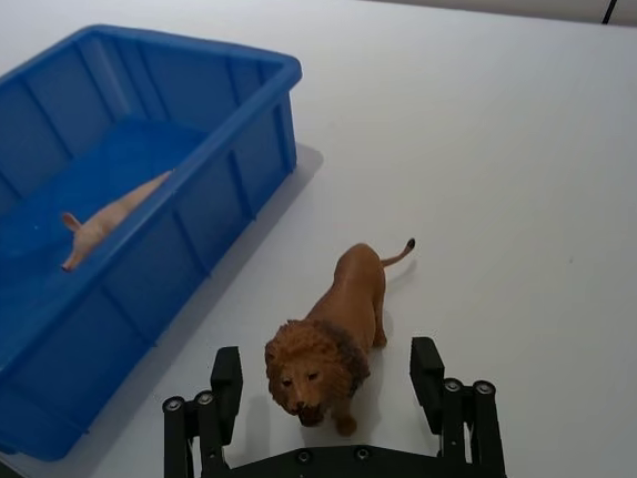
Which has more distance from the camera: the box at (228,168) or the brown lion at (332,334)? The box.
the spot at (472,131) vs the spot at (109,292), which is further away The spot at (472,131).
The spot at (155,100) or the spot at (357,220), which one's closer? The spot at (357,220).
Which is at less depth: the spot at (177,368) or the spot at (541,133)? The spot at (177,368).
